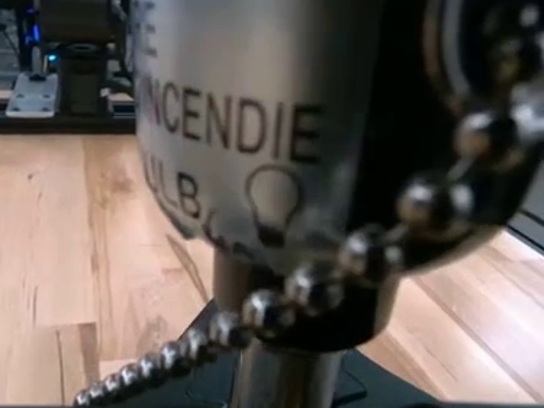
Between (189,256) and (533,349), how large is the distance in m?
0.19

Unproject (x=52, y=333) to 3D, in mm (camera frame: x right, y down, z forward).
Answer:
(-104, 61, 209)

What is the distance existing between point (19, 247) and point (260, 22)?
10.33 inches

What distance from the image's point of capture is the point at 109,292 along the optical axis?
241mm

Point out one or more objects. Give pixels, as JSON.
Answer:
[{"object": "bead chain", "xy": [324, 289]}]

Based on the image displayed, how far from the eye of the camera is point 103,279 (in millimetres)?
249

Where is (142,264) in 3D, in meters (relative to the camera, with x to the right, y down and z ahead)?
(-0.076, 0.036, 0.267)

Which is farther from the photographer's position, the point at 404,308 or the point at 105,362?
the point at 404,308

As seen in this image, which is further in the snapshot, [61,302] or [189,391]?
[61,302]

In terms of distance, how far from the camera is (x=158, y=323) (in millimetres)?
228

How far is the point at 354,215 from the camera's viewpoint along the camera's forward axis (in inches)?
1.78

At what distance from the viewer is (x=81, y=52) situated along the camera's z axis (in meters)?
0.43

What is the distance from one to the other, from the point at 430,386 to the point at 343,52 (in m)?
0.22

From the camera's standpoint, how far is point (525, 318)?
0.28 metres

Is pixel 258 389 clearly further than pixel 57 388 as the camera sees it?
No

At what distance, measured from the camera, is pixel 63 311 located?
222 mm

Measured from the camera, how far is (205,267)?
10.84 inches

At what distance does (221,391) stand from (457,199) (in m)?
0.04
